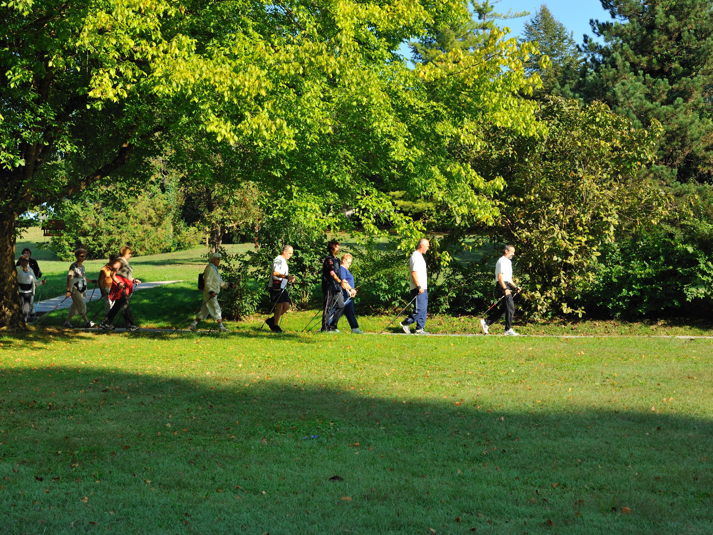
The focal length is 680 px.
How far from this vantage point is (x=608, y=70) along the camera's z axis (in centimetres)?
2908

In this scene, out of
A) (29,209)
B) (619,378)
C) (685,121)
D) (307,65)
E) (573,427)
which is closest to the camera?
(573,427)

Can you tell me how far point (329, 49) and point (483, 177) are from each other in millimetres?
5566

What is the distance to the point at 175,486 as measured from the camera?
4740 mm

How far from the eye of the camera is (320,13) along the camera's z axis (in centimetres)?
1164

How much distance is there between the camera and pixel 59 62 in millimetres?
9940

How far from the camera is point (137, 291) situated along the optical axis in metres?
20.5

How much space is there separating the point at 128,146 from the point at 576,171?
922 cm

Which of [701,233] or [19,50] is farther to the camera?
[701,233]

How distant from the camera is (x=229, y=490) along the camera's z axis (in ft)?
15.4

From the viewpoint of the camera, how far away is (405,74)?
1199cm

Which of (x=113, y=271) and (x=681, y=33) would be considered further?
(x=681, y=33)

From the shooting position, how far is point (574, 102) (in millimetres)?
14901

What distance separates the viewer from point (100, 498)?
4453mm

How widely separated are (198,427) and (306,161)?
621cm

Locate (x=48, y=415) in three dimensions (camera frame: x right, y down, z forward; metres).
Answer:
(-3.04, 1.46, 6.68)

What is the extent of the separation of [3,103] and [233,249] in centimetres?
2997

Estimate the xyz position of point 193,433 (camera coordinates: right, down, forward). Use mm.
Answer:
(-1474, 1498, 6142)

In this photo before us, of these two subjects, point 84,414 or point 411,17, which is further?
point 411,17

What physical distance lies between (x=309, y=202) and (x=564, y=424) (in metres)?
6.08

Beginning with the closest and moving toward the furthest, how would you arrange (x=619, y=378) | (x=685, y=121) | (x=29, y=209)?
(x=619, y=378), (x=29, y=209), (x=685, y=121)

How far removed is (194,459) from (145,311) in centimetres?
1297

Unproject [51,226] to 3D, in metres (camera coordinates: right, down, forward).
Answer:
(-6.14, -0.82, 13.65)
